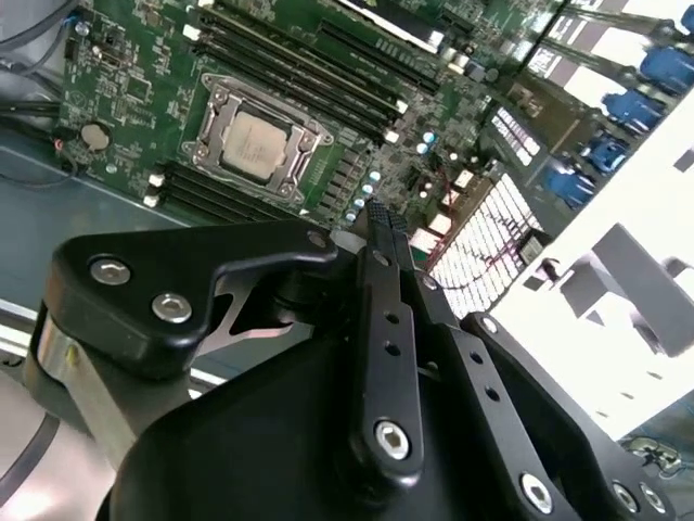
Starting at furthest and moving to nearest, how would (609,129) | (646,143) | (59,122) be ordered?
(59,122)
(609,129)
(646,143)

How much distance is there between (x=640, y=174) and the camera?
17.2 cm

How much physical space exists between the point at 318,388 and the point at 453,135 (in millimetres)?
281

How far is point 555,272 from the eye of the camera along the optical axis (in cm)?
20.0

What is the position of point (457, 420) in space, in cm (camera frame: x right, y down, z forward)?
(2.1, 3.0, 7.9)

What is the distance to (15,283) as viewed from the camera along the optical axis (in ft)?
0.799

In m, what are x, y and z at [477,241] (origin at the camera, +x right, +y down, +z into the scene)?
(0.089, -0.011, 0.288)

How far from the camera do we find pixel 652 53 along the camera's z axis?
0.182 metres

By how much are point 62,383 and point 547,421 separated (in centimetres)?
9.8

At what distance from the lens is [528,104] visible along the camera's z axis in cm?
24.1

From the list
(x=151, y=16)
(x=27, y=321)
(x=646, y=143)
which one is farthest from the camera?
(x=151, y=16)

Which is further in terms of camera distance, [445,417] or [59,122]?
[59,122]

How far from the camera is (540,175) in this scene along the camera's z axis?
0.218 m

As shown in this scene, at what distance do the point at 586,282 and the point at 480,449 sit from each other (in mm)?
371

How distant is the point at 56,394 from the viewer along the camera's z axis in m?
0.081

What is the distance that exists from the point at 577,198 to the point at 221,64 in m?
0.242

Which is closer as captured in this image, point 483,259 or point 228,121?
point 483,259

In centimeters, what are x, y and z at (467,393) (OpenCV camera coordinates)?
(2.3, 2.5, 7.9)

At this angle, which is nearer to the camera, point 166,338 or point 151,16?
point 166,338

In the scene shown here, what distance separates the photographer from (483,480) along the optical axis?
6.7 centimetres

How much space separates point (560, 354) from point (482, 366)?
1.435 feet

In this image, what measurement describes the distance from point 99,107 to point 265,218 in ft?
0.486

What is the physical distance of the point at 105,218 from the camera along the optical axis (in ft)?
1.074
